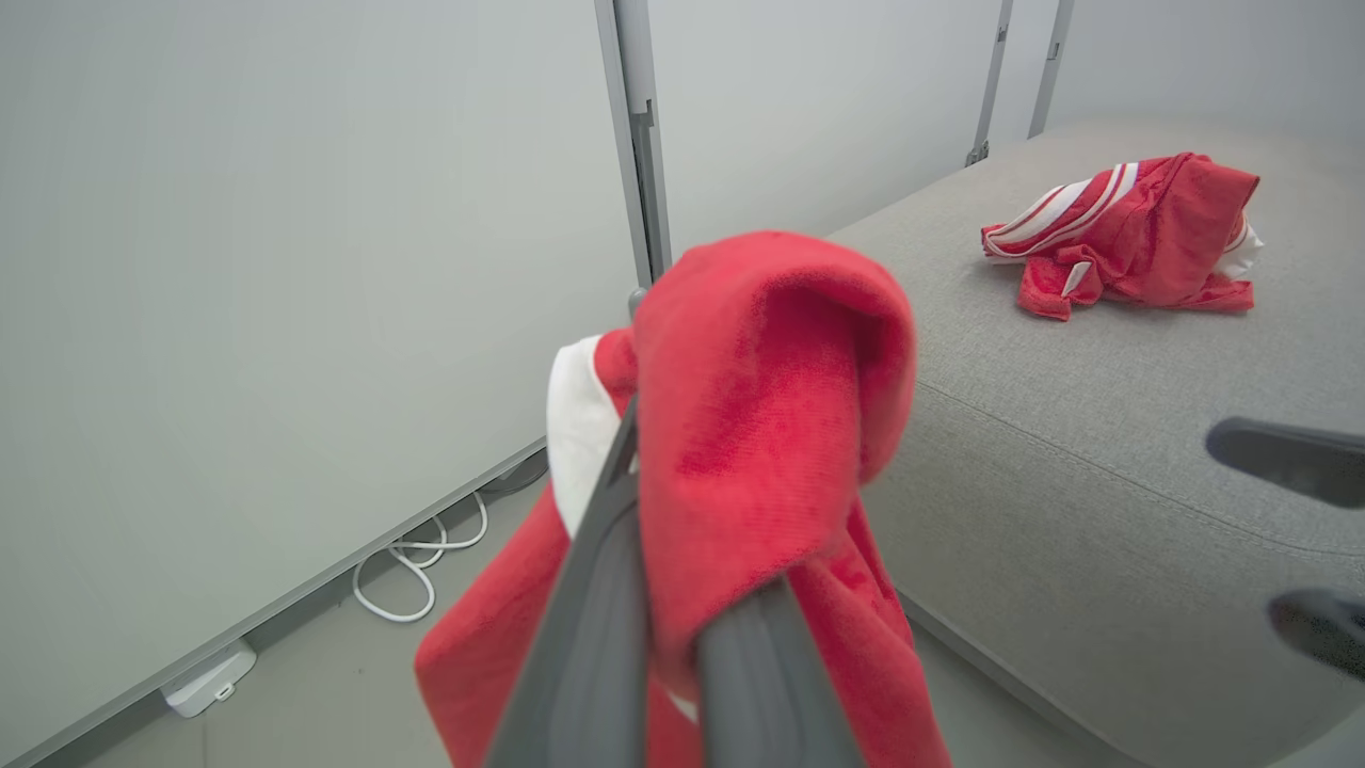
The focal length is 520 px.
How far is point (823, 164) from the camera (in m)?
0.995
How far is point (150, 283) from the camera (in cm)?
43.3
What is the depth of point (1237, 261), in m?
0.396
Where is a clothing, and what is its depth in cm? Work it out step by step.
Pixel: (1135, 236)
Edge pixels: (1118, 166), (1125, 301)
Span in pixels = √((1125 - 1118)² + (301 - 166)²) = 135 px
Physical span ≈ 10.6 cm
Depth = focal length · physical span / span in pixels = 520 · 10.6 / 135 = 40.8 cm
